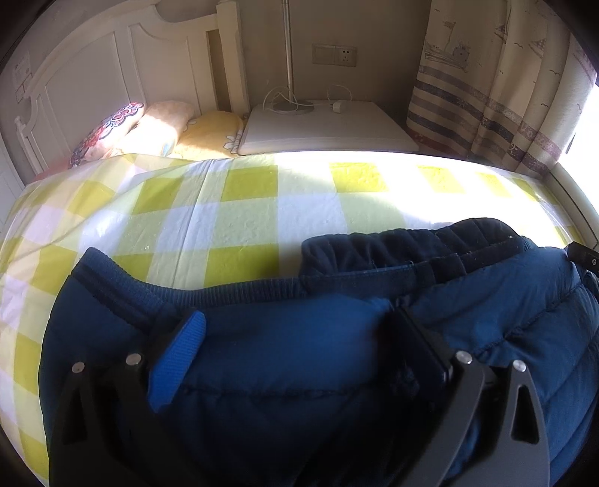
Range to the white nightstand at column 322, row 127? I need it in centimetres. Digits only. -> 62.1
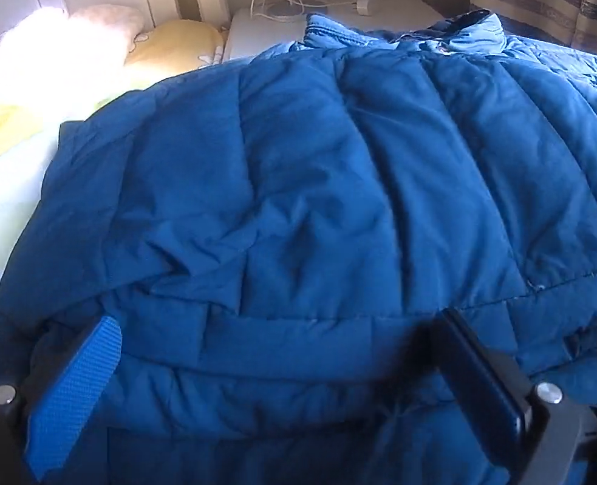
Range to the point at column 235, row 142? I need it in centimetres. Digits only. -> 13.7
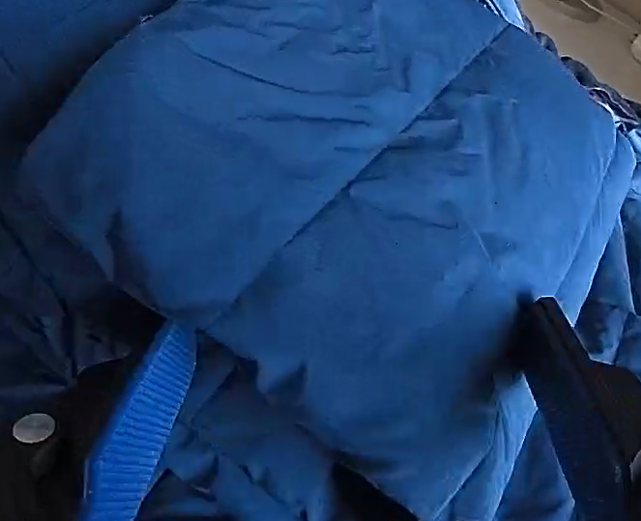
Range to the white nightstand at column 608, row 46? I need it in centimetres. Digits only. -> 72.2
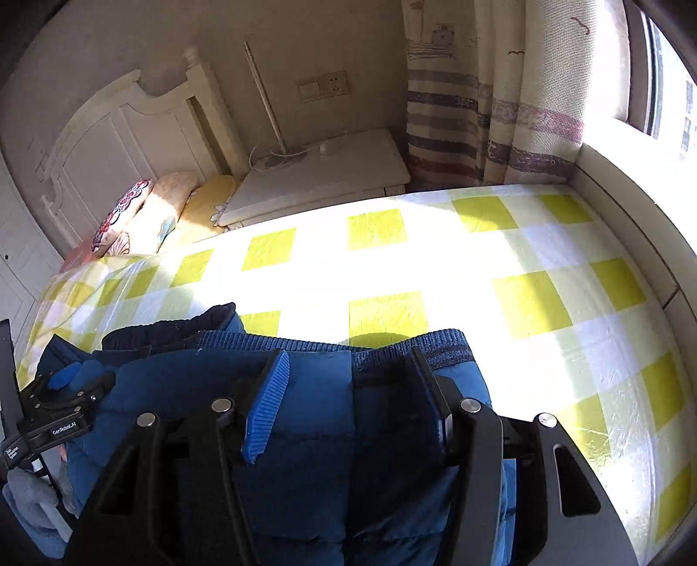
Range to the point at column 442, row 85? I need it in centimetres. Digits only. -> 46.3
